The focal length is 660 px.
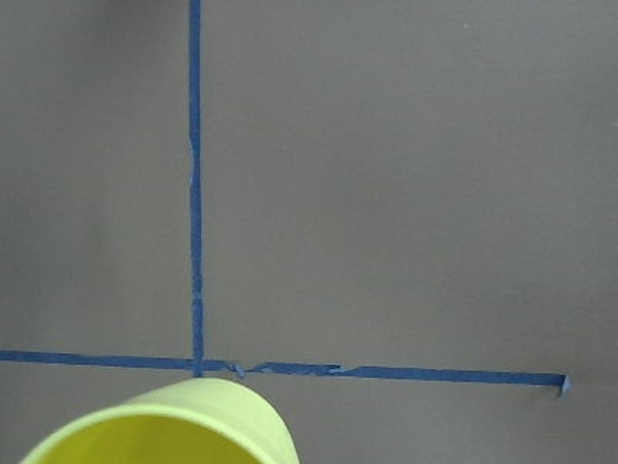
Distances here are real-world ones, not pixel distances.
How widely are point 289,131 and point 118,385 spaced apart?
0.272 metres

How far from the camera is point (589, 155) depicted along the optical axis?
0.543 meters

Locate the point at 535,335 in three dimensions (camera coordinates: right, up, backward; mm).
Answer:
(182, -83, -558)

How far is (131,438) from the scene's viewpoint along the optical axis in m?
0.208

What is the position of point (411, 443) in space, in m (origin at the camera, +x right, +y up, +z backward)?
(0.085, -0.177, -0.573)

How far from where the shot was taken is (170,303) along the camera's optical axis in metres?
0.576

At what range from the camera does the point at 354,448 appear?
577mm

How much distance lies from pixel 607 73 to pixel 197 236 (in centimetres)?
35.3

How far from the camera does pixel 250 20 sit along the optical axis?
0.549 meters

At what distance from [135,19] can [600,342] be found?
0.466 m

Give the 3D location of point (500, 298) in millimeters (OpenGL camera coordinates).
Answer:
(155, -53, -557)

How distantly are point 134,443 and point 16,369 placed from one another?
442mm

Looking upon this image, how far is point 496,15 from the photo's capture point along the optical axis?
0.537 metres

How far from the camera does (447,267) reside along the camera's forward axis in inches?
21.97

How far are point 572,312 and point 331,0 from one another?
31.9 cm

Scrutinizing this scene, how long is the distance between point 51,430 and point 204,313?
0.183 m

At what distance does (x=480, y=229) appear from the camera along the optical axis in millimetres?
553

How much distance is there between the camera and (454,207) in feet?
1.815
